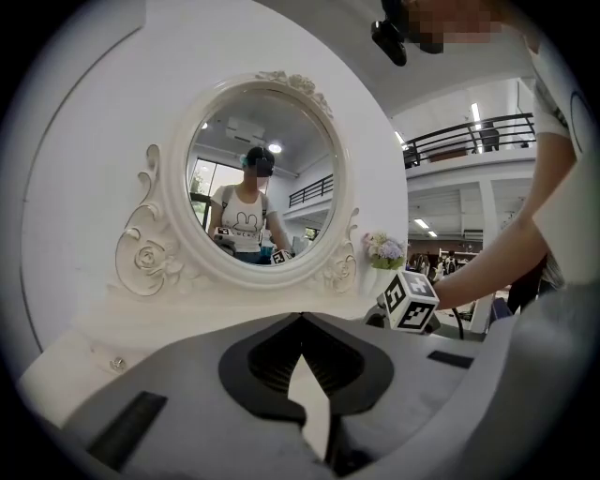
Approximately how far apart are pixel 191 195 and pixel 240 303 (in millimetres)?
264

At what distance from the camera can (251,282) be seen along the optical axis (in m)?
0.30

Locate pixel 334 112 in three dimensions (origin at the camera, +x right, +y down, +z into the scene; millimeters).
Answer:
(136, -535, 457)

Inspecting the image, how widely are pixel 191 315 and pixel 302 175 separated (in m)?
0.48

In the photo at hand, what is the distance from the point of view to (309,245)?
0.43 metres

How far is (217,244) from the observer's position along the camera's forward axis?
276 millimetres

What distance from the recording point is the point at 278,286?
33.9cm

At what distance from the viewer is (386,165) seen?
0.73 meters

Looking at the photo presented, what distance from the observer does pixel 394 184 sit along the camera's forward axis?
2.551 ft

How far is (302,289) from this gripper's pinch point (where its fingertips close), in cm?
29.5

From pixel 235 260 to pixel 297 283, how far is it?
0.17 meters

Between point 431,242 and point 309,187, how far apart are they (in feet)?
20.80

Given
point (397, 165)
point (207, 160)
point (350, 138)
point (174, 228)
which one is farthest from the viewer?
point (397, 165)

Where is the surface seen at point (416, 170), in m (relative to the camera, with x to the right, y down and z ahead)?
(2.333, -1.441, 2.217)

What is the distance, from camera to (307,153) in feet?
1.44

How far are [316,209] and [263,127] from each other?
0.31 meters

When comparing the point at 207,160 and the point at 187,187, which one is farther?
the point at 207,160

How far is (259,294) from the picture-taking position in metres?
0.32

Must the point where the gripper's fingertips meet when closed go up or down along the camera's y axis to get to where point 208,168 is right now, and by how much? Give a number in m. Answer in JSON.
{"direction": "up", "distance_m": 0.227}

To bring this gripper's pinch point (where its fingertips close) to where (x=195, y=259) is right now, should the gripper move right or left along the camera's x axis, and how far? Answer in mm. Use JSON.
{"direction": "left", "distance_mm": 221}

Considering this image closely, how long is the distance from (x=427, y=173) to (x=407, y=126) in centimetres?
238.0

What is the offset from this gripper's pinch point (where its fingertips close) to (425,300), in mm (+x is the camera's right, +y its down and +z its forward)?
(180, 37, 55)

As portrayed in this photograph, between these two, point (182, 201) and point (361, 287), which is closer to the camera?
point (182, 201)

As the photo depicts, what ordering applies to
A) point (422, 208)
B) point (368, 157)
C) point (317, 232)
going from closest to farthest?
point (317, 232), point (368, 157), point (422, 208)

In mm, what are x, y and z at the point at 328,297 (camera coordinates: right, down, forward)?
(90, 187, 445)

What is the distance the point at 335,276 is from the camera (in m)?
0.45

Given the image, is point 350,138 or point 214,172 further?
point 350,138
